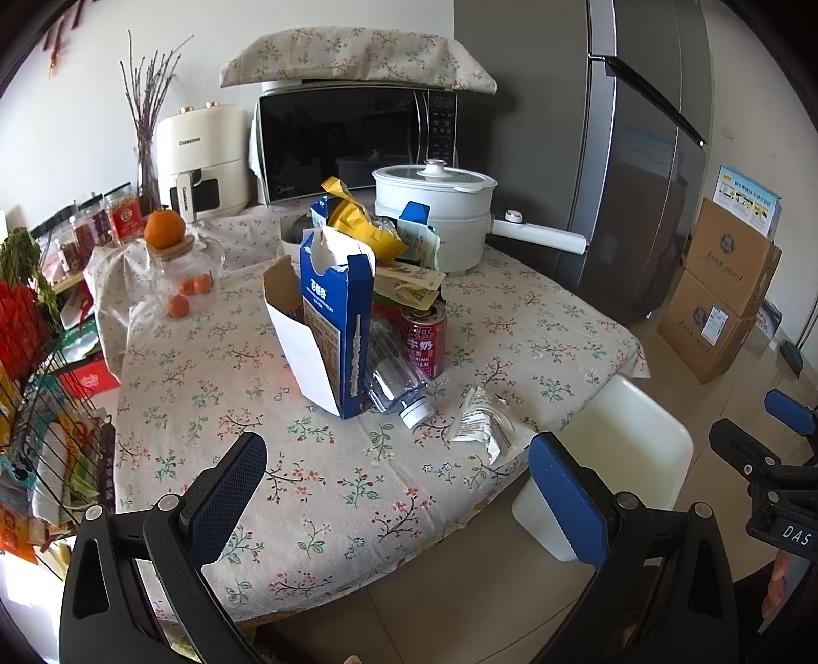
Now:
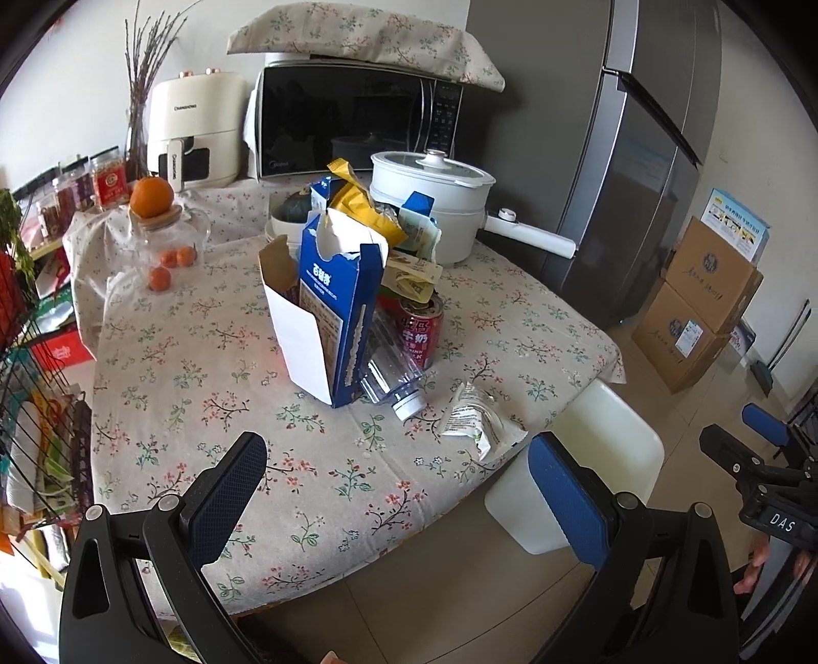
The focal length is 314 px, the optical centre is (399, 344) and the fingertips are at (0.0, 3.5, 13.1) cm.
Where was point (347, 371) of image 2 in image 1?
[352, 381]
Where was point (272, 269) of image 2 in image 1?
[277, 289]
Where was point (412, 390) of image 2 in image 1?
[419, 398]
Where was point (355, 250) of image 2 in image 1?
[344, 262]
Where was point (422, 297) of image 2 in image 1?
[422, 304]
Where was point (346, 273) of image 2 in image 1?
[338, 285]
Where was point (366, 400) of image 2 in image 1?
[375, 410]
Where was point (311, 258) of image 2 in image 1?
[308, 274]
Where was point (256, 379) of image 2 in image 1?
[269, 395]
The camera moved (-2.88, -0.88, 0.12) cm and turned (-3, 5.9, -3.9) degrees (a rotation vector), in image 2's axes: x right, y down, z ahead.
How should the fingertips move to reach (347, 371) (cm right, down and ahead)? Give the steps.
In image 1: (352, 381)
Lens distortion: small
Corrected for the turn = (352, 381) rotated by (3, -5.9, 3.9) degrees = (317, 361)
Shift in x = 317 − 347 = -30 px
Pixels from centre = 317 − 399 = -82 px
Depth = (focal length × move right − pixels from centre × move ahead) ÷ shift = (314 × (-2.88) − (-82) × 0.12) ÷ (-30) = (-904.32 − (-9.84)) ÷ (-30) = -894.48 ÷ (-30) = 29.8 cm
Right of the camera = (x − centre x) × depth ÷ focal length = (347 − 399) × 29.8 ÷ 314 = -4.9 cm
Down from the camera = (y − centre y) × depth ÷ focal length = (371 − 344) × 29.8 ÷ 314 = 2.6 cm
Offset = (right, down, depth) − fingertips = (-4.9, 2.6, 29.8) − (0.0, 3.5, 13.1) = (-4.9, -0.9, 16.7) cm
Between the fingers? no
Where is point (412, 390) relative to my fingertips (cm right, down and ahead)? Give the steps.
In image 1: (419, 398)
Lens distortion: small
Corrected for the turn = (419, 398) rotated by (3, -5.9, 3.9) degrees = (383, 381)
Shift in x = 383 − 412 = -29 px
Pixels from centre = 383 − 399 = -16 px
Depth = (focal length × move right − pixels from centre × move ahead) ÷ shift = (314 × (-2.88) − (-16) × 0.12) ÷ (-29) = (-904.32 − (-1.92)) ÷ (-29) = -902.4 ÷ (-29) = 31.1 cm
Right of the camera = (x − centre x) × depth ÷ focal length = (412 − 399) × 31.1 ÷ 314 = 1.3 cm
Down from the camera = (y − centre y) × depth ÷ focal length = (390 − 344) × 31.1 ÷ 314 = 4.6 cm
Offset = (right, down, depth) − fingertips = (1.3, 4.6, 31.1) − (0.0, 3.5, 13.1) = (1.3, 1.1, 18.0) cm
Between the fingers? no
